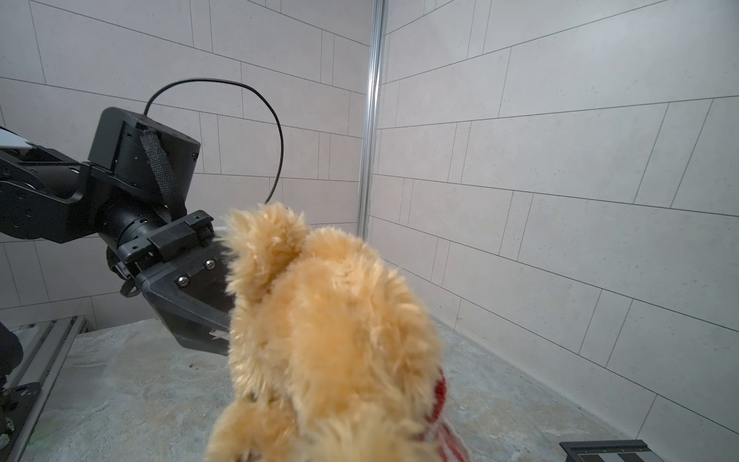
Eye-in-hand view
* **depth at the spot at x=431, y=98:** 66.4 cm
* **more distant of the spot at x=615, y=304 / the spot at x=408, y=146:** the spot at x=408, y=146
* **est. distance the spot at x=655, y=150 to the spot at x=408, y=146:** 48.5 cm
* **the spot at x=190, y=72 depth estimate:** 58.3 cm
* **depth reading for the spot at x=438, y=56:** 63.7 cm
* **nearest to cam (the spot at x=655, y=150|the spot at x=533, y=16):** the spot at x=655, y=150
